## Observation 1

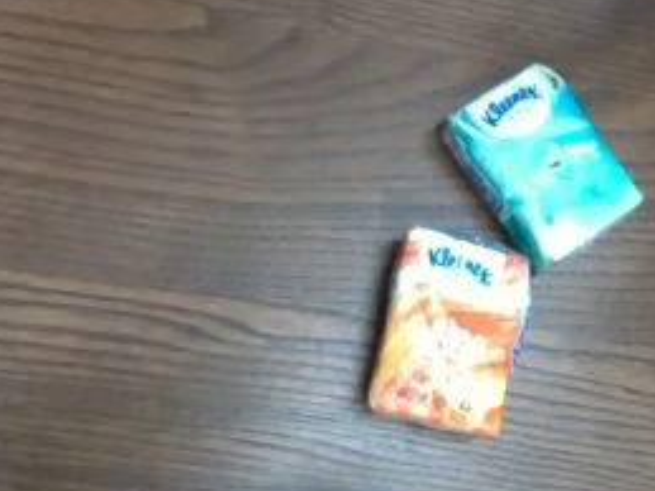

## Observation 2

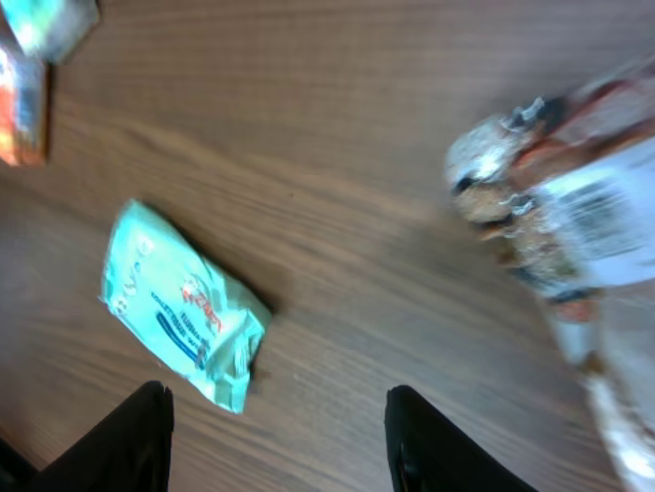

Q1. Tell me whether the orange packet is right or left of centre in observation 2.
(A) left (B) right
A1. (A) left

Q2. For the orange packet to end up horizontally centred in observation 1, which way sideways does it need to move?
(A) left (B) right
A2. (A) left

